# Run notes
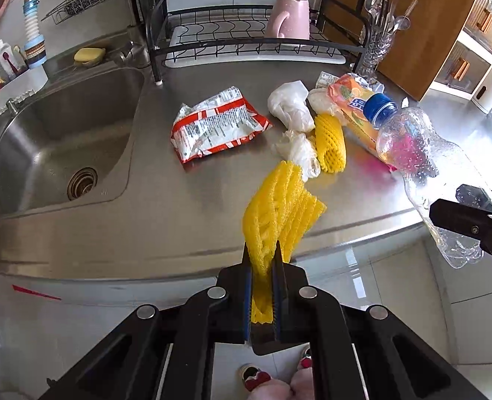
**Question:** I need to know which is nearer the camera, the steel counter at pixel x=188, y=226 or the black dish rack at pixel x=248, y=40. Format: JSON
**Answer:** {"answer": "steel counter"}

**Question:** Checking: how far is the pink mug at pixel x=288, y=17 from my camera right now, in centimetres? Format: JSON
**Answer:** {"answer_cm": 31.3}

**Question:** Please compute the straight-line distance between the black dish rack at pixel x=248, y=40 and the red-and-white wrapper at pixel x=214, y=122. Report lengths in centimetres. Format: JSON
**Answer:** {"answer_cm": 16.4}

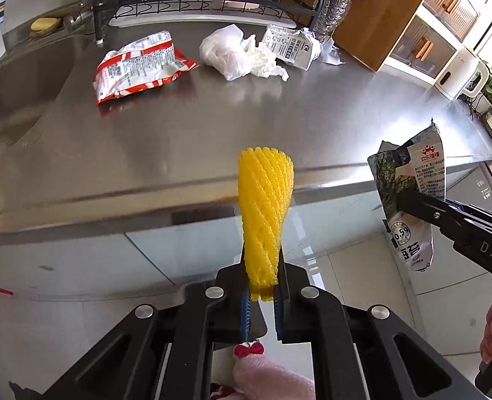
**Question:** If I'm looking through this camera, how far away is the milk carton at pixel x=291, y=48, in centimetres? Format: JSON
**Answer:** {"answer_cm": 28.7}

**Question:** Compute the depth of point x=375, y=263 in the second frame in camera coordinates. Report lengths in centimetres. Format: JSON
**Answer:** {"answer_cm": 107.2}

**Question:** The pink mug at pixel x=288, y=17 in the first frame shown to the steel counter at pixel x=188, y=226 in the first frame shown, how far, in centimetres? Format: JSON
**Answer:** {"answer_cm": 39.2}

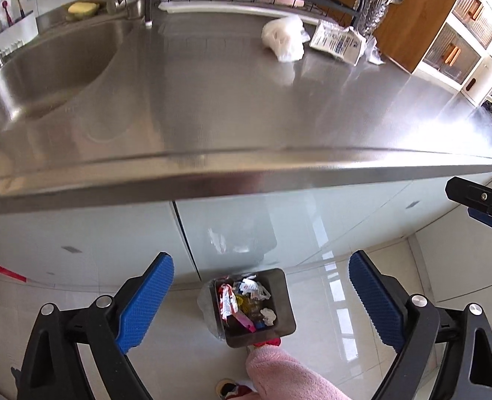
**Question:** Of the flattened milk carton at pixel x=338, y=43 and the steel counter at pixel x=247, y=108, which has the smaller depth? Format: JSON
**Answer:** {"answer": "steel counter"}

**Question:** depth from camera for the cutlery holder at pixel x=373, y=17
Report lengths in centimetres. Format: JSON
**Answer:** {"answer_cm": 30.3}

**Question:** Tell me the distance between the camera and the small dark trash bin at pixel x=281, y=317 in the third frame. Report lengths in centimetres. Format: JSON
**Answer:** {"answer_cm": 60.1}

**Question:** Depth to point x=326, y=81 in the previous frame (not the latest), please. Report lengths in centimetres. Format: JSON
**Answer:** {"answer_cm": 30.7}

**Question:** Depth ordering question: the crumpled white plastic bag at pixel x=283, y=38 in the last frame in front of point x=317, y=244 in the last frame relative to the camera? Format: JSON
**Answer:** {"answer": true}

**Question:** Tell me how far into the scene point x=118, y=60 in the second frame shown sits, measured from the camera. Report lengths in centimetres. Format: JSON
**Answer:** {"answer_cm": 19.7}

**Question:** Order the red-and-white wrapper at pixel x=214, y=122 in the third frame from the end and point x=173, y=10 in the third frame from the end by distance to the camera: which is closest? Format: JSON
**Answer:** {"answer": "red-and-white wrapper at pixel x=214, y=122 in the third frame from the end"}

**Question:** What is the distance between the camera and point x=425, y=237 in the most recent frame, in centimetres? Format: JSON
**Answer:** {"answer_cm": 96.9}

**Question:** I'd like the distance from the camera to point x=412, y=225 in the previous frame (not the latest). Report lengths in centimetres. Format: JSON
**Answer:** {"answer_cm": 15.4}

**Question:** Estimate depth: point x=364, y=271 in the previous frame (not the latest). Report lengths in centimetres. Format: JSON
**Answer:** {"answer_cm": 103.9}

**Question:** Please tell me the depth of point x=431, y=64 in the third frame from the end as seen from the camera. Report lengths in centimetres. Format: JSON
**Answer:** {"answer_cm": 30.0}

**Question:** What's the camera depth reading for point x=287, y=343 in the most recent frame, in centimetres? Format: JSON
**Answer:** {"answer_cm": 78.3}

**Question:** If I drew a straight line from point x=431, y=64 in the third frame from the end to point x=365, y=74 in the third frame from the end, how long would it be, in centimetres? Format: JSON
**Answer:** {"answer_cm": 16.5}

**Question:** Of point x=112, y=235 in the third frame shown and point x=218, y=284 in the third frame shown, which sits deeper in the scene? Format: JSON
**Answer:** {"answer": "point x=218, y=284 in the third frame shown"}

